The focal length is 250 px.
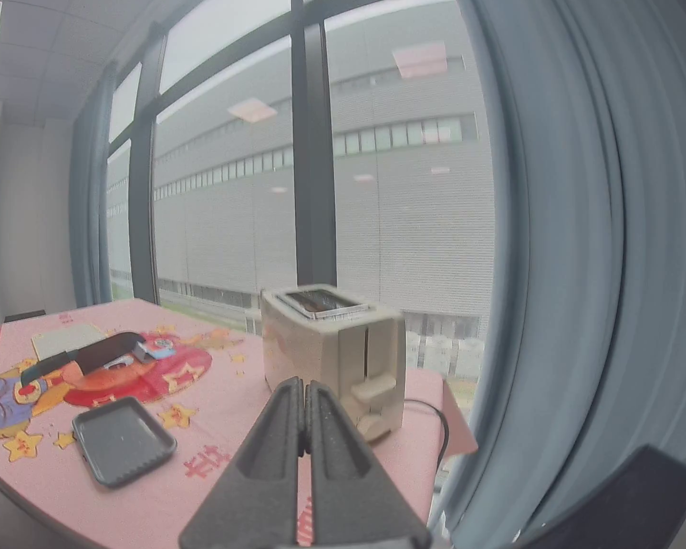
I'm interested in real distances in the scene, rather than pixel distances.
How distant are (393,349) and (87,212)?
2661 millimetres

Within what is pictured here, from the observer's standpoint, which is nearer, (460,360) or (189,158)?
(460,360)

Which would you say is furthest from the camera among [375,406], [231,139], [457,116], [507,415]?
[231,139]

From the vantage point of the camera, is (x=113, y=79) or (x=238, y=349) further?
(x=113, y=79)

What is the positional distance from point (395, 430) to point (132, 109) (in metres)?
2.587

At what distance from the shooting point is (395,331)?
28.4 cm

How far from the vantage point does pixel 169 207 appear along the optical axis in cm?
133.7

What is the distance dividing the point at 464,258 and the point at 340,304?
54.7cm

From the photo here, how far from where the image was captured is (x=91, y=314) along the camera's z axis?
24.66 inches

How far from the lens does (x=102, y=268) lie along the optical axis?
1.579m

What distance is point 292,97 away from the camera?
0.858 m

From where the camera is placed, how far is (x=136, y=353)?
0.420 meters

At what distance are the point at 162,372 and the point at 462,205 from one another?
2.869 ft

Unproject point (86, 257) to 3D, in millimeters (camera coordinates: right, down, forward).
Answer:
(-2280, -108, 1508)

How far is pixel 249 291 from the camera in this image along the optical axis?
3.607ft

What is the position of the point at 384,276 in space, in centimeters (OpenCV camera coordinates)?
(14.1, 0.8, 83.9)

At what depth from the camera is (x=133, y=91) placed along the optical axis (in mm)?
1349

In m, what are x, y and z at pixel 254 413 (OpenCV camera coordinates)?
(-0.123, 0.207, 0.324)

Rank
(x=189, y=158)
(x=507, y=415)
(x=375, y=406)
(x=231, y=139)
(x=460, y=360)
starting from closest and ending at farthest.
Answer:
(x=375, y=406)
(x=507, y=415)
(x=460, y=360)
(x=231, y=139)
(x=189, y=158)

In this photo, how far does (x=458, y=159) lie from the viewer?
0.685 metres

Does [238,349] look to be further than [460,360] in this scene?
No

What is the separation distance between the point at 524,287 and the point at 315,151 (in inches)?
29.49

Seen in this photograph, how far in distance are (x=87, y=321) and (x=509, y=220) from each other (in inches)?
49.65
